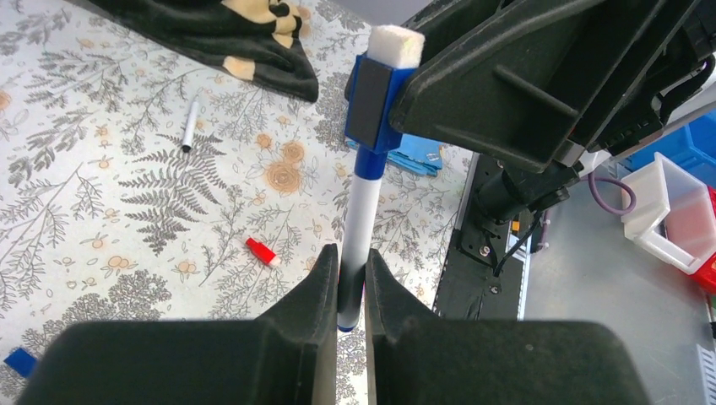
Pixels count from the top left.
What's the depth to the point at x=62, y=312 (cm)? Approximately 30.9 cm
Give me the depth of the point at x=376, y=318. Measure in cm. Approximately 7.6 cm
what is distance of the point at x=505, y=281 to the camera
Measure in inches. Approximately 19.4 in
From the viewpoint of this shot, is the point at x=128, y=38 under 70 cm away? Yep
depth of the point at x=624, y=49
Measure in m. Approximately 0.117 m
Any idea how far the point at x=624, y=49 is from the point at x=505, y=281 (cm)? Approximately 42.2 cm
